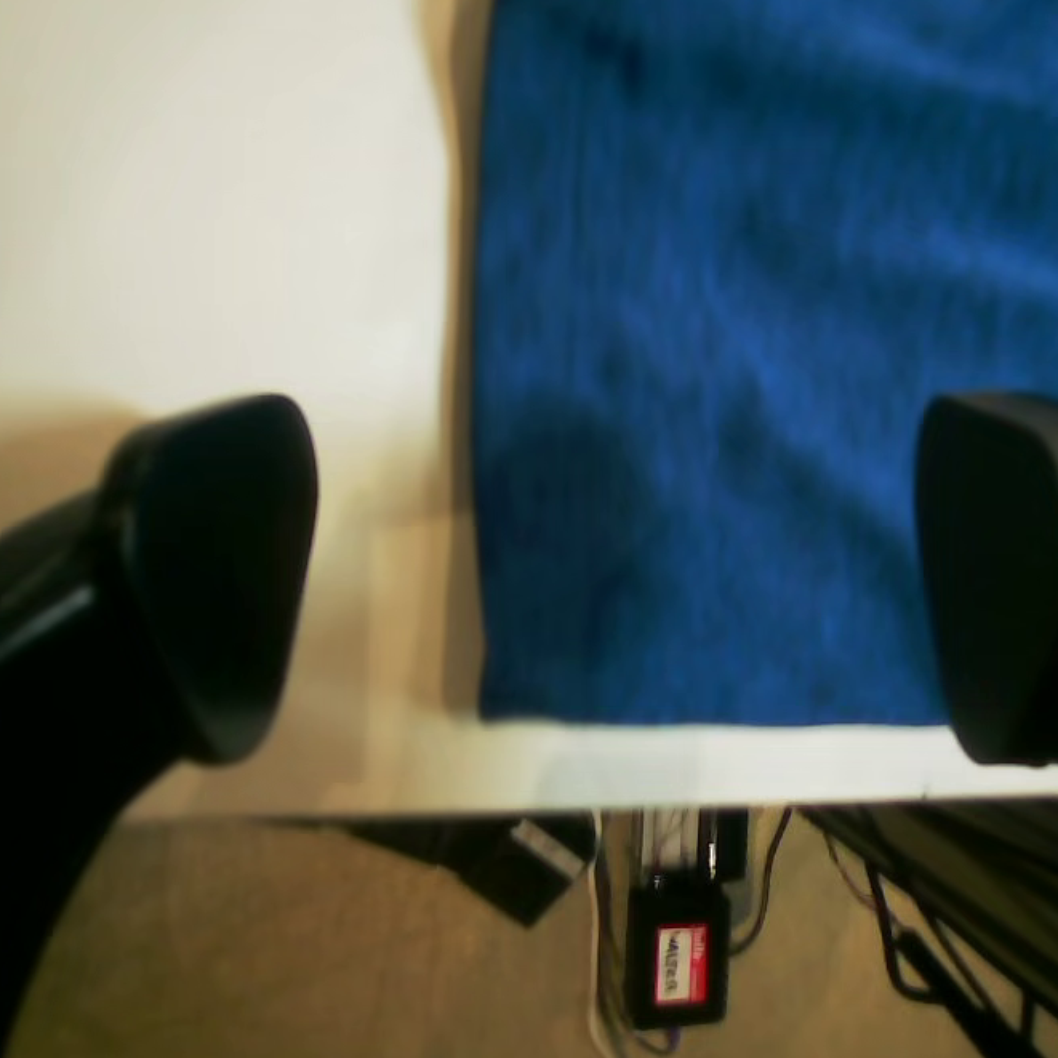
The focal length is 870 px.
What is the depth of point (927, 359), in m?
0.165
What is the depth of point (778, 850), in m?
0.993
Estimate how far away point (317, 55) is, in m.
0.142
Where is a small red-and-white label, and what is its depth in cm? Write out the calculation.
Position in the image: (684, 938)
Edges: (681, 925), (681, 1004)
Size in pixels = 1004 − 925 = 79 px
Physical size ≈ 7.4 cm
Distance = focal length × physical size / size in pixels = 870 × 7.4 / 79 = 81.5 cm
